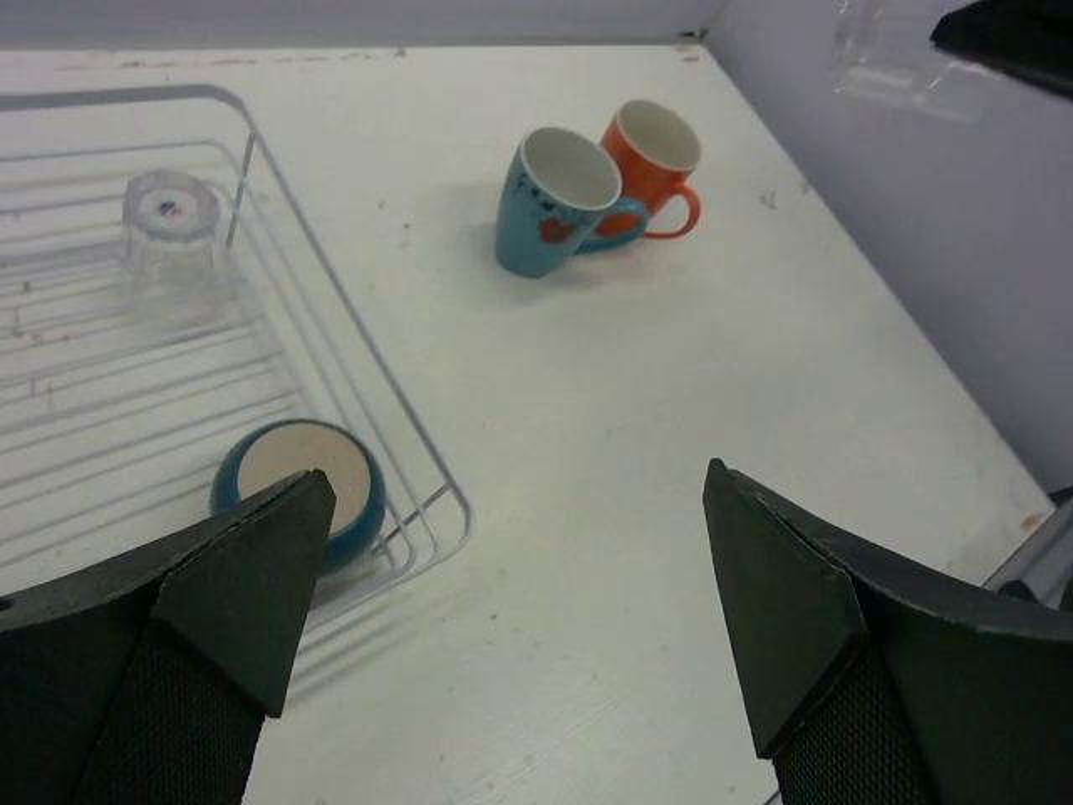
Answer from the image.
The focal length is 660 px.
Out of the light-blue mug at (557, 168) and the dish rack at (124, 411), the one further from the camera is the light-blue mug.
